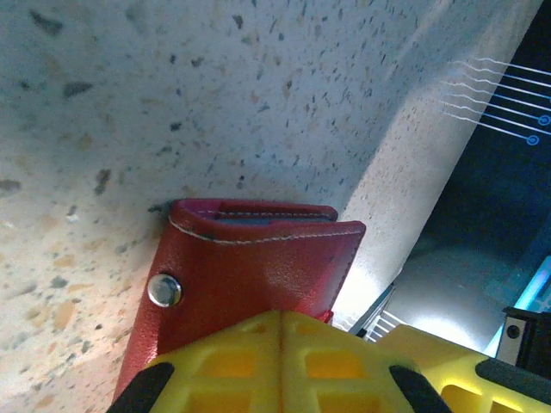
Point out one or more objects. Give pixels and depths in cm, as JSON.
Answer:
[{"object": "table", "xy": [215, 95], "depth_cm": 6.2}, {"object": "card holder", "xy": [258, 267], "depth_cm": 7.6}]

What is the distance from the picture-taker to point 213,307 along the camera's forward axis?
0.070m

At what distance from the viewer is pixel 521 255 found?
60.7cm

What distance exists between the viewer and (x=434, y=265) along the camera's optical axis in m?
0.680

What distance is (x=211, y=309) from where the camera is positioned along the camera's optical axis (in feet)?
0.229

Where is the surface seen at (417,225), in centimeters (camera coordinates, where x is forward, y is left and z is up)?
(50.4, -21.4, -3.0)

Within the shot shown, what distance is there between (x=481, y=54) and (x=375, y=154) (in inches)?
7.95

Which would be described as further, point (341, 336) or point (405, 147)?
point (405, 147)

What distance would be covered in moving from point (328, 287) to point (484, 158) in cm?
63.9

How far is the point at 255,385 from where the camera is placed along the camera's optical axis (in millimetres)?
57

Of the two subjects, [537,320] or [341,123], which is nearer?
[341,123]

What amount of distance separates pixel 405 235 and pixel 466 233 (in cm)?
29.1

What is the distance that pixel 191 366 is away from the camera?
0.063 meters

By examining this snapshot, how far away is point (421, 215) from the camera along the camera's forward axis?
490 mm

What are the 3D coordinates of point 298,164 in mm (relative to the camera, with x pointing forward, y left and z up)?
(101, -7, 12)

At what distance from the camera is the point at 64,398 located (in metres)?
0.066

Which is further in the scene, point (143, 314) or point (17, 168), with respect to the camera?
point (143, 314)

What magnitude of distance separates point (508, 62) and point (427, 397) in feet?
2.041
